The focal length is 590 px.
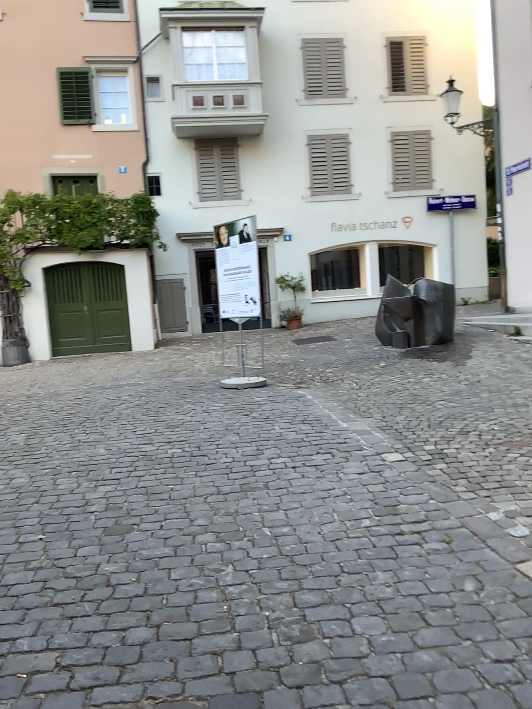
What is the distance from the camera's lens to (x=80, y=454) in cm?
489

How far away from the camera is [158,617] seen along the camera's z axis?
2.44m

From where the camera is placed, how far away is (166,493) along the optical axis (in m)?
3.94

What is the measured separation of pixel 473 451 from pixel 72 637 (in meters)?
3.10

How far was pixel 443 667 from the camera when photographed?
2.04 m

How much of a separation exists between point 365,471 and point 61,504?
6.80ft

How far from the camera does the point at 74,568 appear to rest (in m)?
2.93

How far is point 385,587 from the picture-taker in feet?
8.49

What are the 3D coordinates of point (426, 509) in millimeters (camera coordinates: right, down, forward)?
(940, 946, 3412)

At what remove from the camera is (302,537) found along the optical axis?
3.15 m

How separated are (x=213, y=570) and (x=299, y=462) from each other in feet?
5.66

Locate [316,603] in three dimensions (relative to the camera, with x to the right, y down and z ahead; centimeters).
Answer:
(22, 108, 248)

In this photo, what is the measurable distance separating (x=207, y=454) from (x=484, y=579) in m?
2.59

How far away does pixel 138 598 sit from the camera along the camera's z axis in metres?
2.60

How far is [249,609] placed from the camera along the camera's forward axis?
2457mm

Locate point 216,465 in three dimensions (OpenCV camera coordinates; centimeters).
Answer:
(-37, 90, 448)
